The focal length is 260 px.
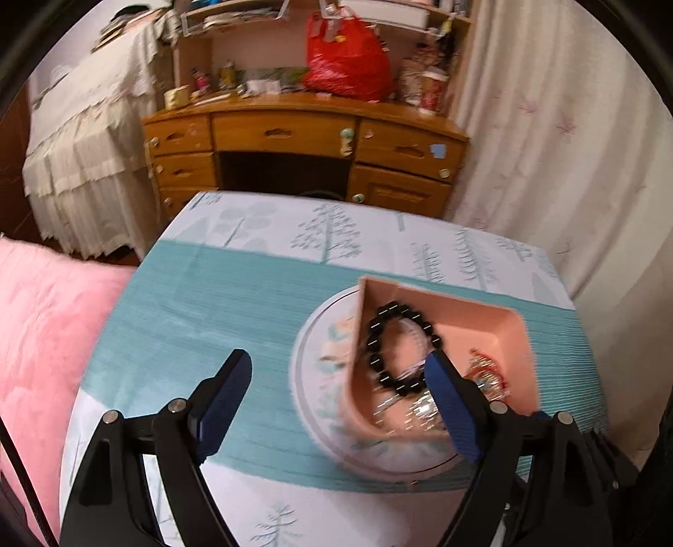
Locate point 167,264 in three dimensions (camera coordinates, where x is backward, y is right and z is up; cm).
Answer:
(-27.7, -21.2, 2.7)

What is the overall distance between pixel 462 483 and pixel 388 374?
5.02 inches

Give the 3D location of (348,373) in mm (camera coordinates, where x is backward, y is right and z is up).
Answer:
(-167, 9, -59)

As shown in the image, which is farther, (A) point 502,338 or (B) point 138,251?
(B) point 138,251

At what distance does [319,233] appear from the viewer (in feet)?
1.096

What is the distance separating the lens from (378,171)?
0.772 metres

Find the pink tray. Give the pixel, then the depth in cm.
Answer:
(483, 311), 22.8 cm

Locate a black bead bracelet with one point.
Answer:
[400,349]

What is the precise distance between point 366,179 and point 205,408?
83.9cm

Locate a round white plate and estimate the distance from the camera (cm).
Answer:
[311, 378], 21.1 cm

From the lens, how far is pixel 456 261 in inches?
12.90

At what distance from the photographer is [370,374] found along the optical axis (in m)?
0.209

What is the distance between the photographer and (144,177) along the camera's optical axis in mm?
845

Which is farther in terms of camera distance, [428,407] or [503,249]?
[503,249]

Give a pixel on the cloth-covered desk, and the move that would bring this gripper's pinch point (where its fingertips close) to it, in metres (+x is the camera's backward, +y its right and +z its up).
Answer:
(210, 303), offset (-0.119, -0.131, 0.016)

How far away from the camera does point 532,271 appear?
1.106 feet

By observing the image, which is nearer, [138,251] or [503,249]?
[503,249]

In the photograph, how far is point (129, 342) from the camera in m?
0.204

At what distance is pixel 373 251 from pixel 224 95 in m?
0.897

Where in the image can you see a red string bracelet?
[488, 366]

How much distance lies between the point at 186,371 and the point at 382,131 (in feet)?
2.506

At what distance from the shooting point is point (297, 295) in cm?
26.7
